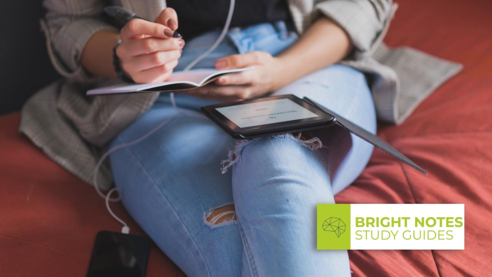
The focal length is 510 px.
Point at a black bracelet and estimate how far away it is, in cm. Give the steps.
Position in the image: (118, 65)
Endpoints: (116, 41), (125, 81)
Size in the image = √((125 - 116)² + (81 - 41)²) = 41 px
Real size ≈ 6.0 cm
Distance from the camera = focal length × real size / size in the image = 510 × 6.0 / 41 = 74.6 cm
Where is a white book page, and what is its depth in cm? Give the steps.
Position in the image: (174, 79)
Endpoints: (87, 94), (254, 68)
Size in the image = √((254 - 87)² + (94 - 68)²) = 169 px
Real size ≈ 22.0 cm
Distance from the camera = focal length × real size / size in the image = 510 × 22.0 / 169 = 66.4 cm
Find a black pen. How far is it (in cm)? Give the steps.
Position in the image: (127, 17)
Endpoints: (104, 9), (182, 36)
Size in the image = √((182 - 104)² + (36 - 9)²) = 83 px
Real size ≈ 11.6 cm
Distance from the camera = focal length × real size / size in the image = 510 × 11.6 / 83 = 71.3 cm
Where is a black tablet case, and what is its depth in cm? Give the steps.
Position in the image: (366, 135)
Endpoints: (303, 98), (426, 173)
Size in the image = √((426 - 303)² + (173 - 98)²) = 144 px
Real size ≈ 17.6 cm
Distance from the camera = focal length × real size / size in the image = 510 × 17.6 / 144 = 62.3 cm
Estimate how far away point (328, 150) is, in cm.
65.4
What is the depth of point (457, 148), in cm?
78.9
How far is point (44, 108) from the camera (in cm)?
88.6
